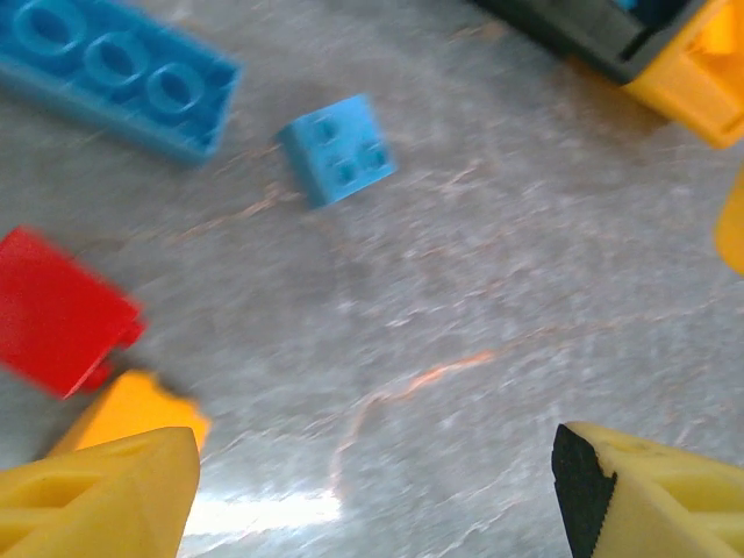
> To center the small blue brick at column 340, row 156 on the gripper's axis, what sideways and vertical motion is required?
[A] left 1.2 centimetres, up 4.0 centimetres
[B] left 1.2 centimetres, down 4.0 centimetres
[A] left 1.2 centimetres, up 4.0 centimetres
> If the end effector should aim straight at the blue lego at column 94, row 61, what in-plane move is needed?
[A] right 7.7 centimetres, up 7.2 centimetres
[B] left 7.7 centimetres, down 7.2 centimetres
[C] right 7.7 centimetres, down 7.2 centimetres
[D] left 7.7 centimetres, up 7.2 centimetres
[D] left 7.7 centimetres, up 7.2 centimetres
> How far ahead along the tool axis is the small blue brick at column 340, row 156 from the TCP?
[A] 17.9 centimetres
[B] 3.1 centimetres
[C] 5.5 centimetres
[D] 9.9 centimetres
[D] 9.9 centimetres
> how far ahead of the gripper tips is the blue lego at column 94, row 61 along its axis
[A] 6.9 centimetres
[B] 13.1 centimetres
[A] 6.9 centimetres
